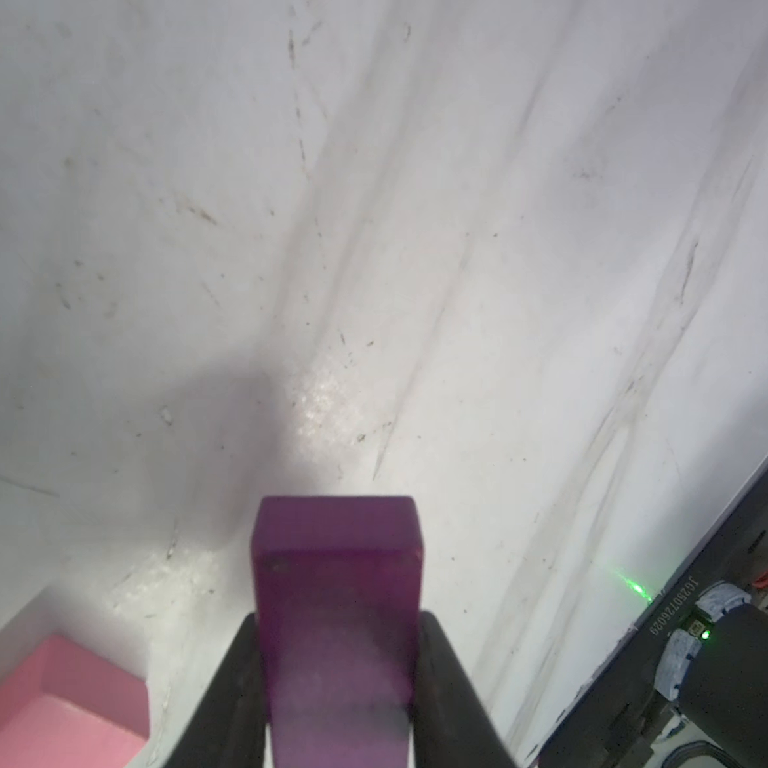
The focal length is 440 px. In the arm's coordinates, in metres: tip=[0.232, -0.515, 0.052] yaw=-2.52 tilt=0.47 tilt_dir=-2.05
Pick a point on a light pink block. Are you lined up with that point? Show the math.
Light pink block: pixel (44, 721)
Spot straight below the gripper: (344, 638)
Gap right in the picture ≈ -0.059 m
Gap up in the picture ≈ -0.010 m
Picture right, in the arm's axes = (cos(yaw), sin(yaw)) = (cos(-2.52), sin(-2.52)) = (-0.813, -0.582)
Picture up, in the arm's axes = (-sin(yaw), cos(yaw)) = (0.582, -0.813)
Move = gap right × picture right + gap up × picture up = -0.059 × (-0.813, -0.582) + (-0.010) × (0.582, -0.813) = (0.042, 0.042) m
Goal = tip + move = (0.232, -0.515) + (0.042, 0.042) = (0.274, -0.473) m
Length of the move = √(0.042² + 0.042²) = 0.059 m
Lined up (within 0.02 m)? 0.059 ≥ 0.02, so no
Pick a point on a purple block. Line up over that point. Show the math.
Purple block: pixel (338, 578)
Spot straight below the gripper: (344, 638)
Gap right in the picture ≈ -0.006 m
Gap up in the picture ≈ 0.025 m
Picture right, in the arm's axes = (cos(yaw), sin(yaw)) = (cos(-2.52), sin(-2.52)) = (-0.813, -0.582)
Picture up, in the arm's axes = (-sin(yaw), cos(yaw)) = (0.582, -0.813)
Move = gap right × picture right + gap up × picture up = -0.006 × (-0.813, -0.582) + 0.025 × (0.582, -0.813) = (0.019, -0.017) m
Goal = tip + move = (0.232, -0.515) + (0.019, -0.017) = (0.251, -0.532) m
Length of the move = √(0.019² + (-0.017)²) = 0.025 m
Lined up to begin with (within 0.02 m)? 0.025 ≥ 0.02, so no
